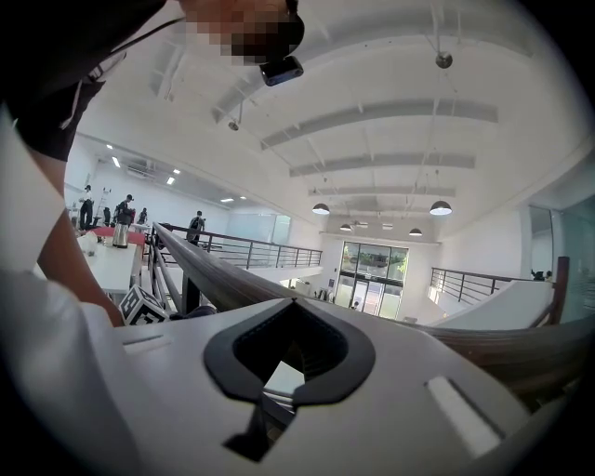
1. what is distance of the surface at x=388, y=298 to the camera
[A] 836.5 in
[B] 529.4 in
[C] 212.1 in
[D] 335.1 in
C
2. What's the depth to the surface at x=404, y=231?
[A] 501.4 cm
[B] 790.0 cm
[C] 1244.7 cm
A
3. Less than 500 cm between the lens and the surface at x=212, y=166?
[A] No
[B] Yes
B
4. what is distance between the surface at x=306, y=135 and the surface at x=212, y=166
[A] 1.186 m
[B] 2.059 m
B
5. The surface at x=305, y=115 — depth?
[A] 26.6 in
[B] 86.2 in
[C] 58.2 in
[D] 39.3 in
B
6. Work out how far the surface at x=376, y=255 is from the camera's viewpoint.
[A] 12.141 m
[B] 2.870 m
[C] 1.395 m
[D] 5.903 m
D
